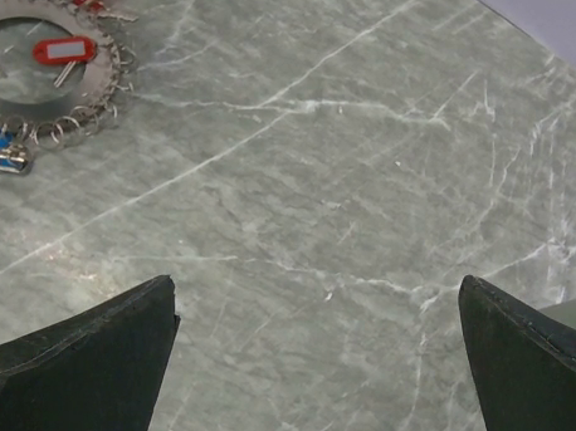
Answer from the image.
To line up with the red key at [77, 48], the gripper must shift left.
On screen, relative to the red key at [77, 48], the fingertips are lower.
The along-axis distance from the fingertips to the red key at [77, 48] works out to 11.9 inches.
